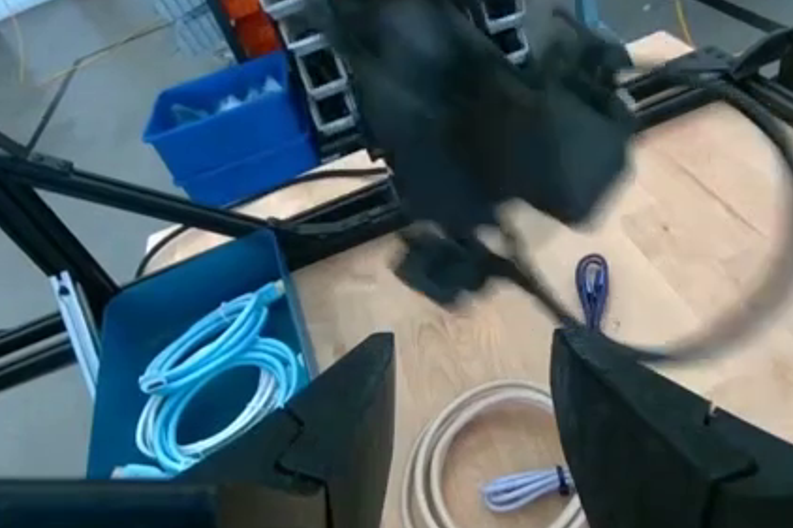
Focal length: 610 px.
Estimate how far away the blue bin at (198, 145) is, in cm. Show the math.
Real size ~ 53.7 cm
Opposite edges: (153, 144), (292, 92)
Size in pixels = sqrt((292 - 153)**2 + (144 - 92)**2) = 148 px
Distance from the camera = focal length * real size / size in pixels = 610 * 53.7 / 148 = 221.3 cm
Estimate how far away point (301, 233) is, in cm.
65.2
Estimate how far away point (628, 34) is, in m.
2.60
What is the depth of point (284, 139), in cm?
228.6
